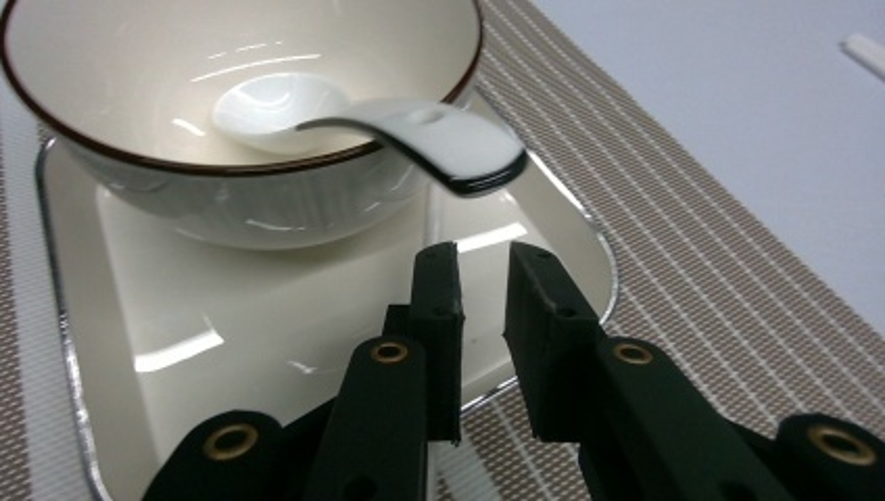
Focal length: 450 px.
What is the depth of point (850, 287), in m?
0.18
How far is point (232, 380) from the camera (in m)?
0.13
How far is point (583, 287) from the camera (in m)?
0.15
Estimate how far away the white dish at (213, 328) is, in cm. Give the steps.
Actual span ≈ 15.4 cm
Opposite edges: (62, 326), (605, 244)
Apparent span = √((605 - 62)² + (326 - 244)²) = 549 px
Depth = focal length · actual span / apparent span = 450 · 15.4 / 549 = 12.6 cm
